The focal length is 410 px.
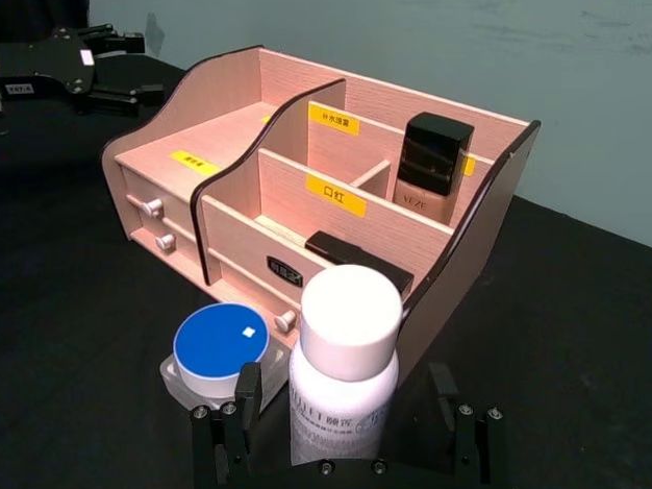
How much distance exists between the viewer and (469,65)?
0.447 meters

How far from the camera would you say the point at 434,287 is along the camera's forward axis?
22.4 cm

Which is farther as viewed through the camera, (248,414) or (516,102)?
(516,102)

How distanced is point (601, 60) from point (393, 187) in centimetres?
24.1

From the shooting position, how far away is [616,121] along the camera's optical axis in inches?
15.24

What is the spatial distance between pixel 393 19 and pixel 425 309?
1.278 ft

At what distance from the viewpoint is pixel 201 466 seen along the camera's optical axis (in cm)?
11.7

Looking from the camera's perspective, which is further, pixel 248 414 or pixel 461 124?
pixel 461 124

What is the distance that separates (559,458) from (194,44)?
0.782 m

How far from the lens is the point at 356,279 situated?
0.488ft

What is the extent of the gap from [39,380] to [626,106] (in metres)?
0.527

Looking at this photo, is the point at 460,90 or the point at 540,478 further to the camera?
the point at 460,90

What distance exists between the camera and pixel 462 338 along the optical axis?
30.8 cm

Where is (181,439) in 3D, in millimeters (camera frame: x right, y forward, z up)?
(-86, 243, -116)

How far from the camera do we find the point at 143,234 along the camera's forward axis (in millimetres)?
378

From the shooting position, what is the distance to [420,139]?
0.253 meters

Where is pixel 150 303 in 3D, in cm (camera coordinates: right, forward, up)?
(-13.7, 32.0, -4.7)

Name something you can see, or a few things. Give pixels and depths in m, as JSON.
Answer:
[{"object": "rounded white cap", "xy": [347, 338], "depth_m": 0.133}]
